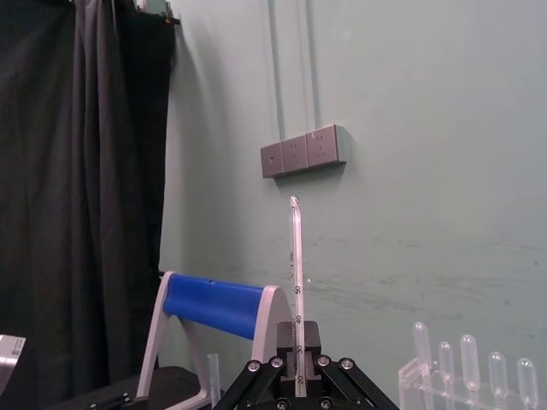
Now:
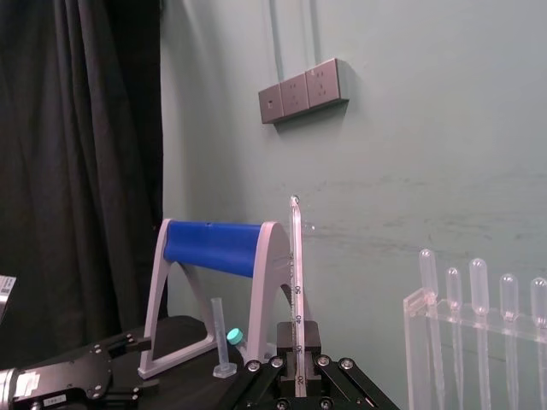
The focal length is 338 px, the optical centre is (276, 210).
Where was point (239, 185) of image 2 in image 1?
[237, 234]
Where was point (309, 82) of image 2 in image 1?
[309, 143]
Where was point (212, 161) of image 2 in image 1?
[211, 208]
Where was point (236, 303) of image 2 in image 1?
[228, 353]
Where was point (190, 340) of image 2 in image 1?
[183, 395]
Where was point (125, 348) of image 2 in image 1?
[120, 407]
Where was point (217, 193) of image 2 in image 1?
[215, 240]
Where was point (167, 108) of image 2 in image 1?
[170, 155]
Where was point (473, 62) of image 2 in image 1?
[460, 138]
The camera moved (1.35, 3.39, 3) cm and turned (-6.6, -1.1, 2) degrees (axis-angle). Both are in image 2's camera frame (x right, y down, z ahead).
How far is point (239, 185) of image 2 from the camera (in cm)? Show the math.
Same point in image 1: (237, 234)
Lens distortion: small
With the camera's turn undone = (237, 234) rotated by (6.6, 1.1, -2) degrees = (244, 196)
Shift in y = 196 - 185 = 11 px
Pixels from centre = 196 - 210 = -14 px
Depth = (focal length * move down - pixels from centre * move ahead) / shift = (338 * 3.39 - (-14) * 3) / 11 = (1145.82 - (-42)) / 11 = 1187.82 / 11 = 108.0 cm
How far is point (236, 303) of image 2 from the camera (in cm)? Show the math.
Same point in image 1: (228, 353)
Lens distortion: small
With the camera's turn undone = (228, 353) rotated by (6.6, 1.1, -2) degrees = (241, 310)
Shift in y = 310 - 303 = 7 px, too small to triangulate
Depth by eye: about 116.2 cm
